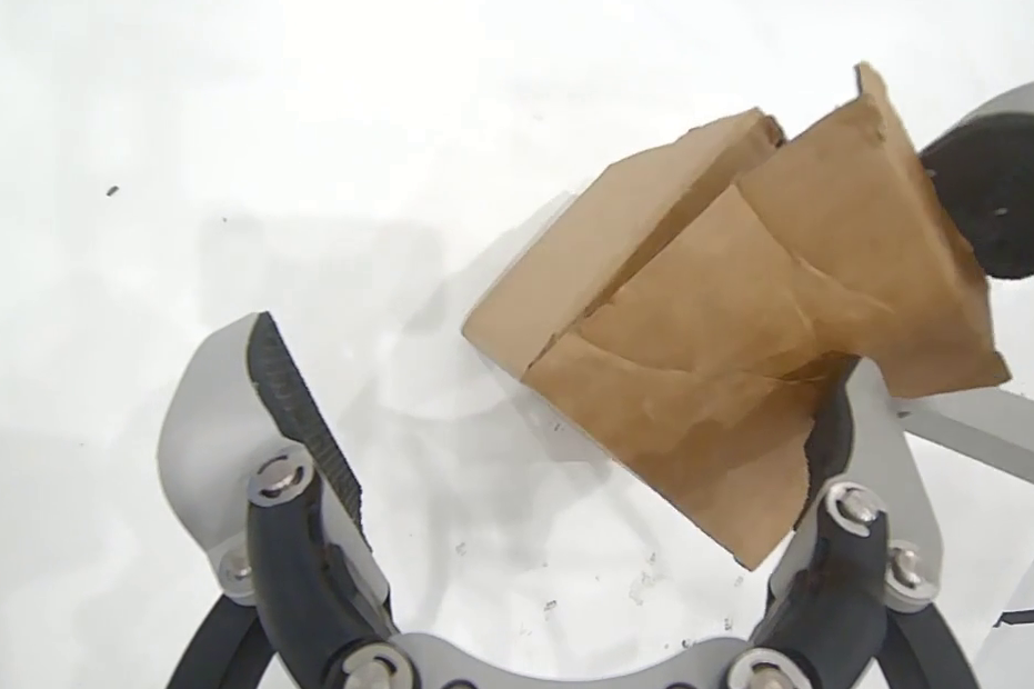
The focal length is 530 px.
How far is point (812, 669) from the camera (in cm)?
6.1
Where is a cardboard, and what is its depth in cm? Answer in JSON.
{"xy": [691, 310], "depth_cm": 11.4}
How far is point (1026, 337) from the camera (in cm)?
32.9
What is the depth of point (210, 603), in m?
0.151
